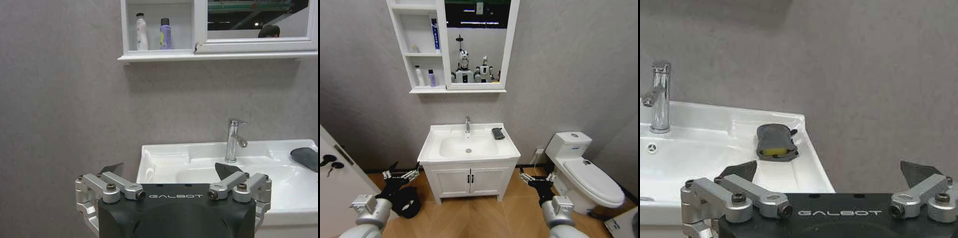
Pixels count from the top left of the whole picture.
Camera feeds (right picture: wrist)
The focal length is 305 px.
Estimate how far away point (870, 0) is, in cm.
91.6
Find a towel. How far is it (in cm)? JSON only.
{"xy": [777, 142], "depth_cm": 76.6}
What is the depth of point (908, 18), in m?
0.948
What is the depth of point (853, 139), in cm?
101.2
